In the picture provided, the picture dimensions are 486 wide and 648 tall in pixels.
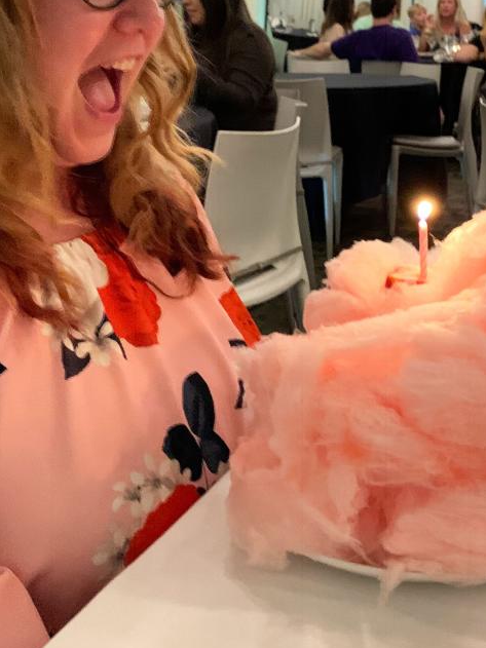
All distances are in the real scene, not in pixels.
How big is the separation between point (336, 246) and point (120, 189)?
4.09 meters

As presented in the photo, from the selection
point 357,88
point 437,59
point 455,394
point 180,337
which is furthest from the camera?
point 437,59

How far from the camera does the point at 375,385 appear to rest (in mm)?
656

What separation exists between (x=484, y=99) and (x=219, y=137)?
4683 mm

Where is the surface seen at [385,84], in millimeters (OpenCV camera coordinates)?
(900, -1506, 5679)

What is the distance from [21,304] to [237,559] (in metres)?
0.35

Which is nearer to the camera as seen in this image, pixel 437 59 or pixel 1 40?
pixel 1 40

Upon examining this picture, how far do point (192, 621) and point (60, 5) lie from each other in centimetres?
69

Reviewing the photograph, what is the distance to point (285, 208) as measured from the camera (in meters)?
3.00

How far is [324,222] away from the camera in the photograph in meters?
5.59

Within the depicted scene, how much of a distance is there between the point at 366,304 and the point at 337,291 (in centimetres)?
3

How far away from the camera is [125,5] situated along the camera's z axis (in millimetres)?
1073

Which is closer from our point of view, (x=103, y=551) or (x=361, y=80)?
(x=103, y=551)

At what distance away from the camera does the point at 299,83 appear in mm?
5109

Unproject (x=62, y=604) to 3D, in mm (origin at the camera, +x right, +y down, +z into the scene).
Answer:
(-174, 268, 958)

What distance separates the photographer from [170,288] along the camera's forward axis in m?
1.15

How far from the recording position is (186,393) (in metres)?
1.08

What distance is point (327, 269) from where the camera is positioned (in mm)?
862

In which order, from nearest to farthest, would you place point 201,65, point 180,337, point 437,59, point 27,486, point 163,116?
1. point 27,486
2. point 180,337
3. point 163,116
4. point 201,65
5. point 437,59

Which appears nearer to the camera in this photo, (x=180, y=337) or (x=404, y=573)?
(x=404, y=573)

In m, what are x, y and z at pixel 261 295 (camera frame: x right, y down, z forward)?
(0.06, -0.09, 2.88)

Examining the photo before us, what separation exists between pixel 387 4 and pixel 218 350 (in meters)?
7.27

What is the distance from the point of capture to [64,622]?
3.23ft
